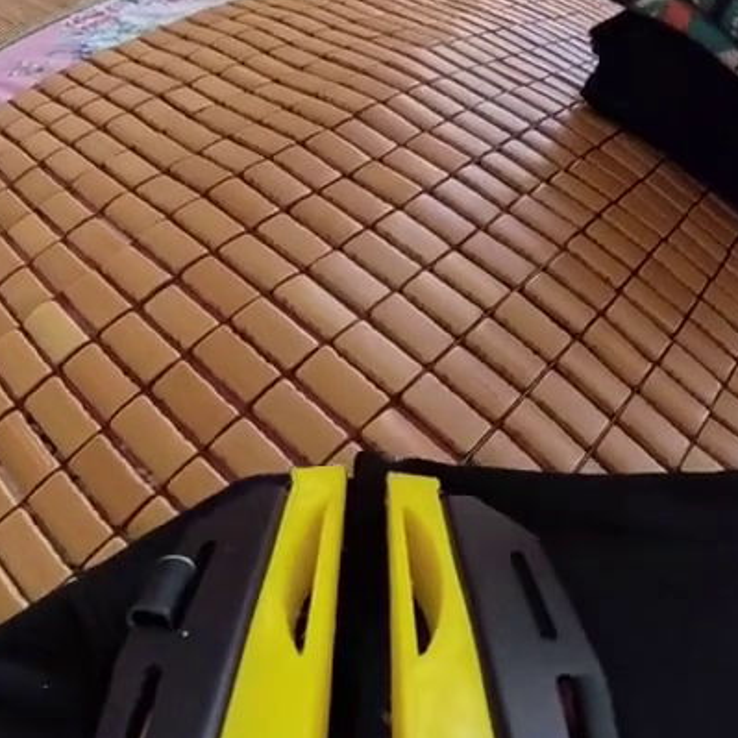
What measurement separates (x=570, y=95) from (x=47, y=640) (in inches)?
19.71

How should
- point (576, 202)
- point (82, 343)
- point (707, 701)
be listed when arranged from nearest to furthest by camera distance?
1. point (707, 701)
2. point (82, 343)
3. point (576, 202)

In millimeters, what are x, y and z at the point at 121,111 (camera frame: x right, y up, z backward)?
(-173, 190, -331)

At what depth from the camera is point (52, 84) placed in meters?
0.356

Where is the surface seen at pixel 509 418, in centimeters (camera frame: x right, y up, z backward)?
(6.4, -2.1, -23.0)

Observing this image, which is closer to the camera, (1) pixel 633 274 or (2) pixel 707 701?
(2) pixel 707 701

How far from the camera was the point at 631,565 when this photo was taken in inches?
7.69

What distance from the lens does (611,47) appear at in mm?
337

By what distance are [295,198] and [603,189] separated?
205 millimetres

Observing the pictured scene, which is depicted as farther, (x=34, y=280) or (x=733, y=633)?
(x=34, y=280)

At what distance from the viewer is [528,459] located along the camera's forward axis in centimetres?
22.0

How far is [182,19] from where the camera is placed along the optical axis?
41.6cm

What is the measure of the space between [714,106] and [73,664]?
495mm

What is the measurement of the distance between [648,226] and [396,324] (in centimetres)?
20.1

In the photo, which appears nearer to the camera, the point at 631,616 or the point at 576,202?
the point at 631,616

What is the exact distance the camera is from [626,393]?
0.246 metres

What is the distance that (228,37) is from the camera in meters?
0.393

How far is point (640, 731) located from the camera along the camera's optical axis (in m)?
0.159

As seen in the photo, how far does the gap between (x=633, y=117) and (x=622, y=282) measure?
0.583 feet

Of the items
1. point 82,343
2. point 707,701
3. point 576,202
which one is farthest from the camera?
point 576,202

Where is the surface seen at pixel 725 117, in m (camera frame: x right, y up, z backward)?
(0.252, 0.193, -0.306)

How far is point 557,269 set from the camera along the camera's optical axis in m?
0.283

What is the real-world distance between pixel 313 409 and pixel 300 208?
0.125 meters
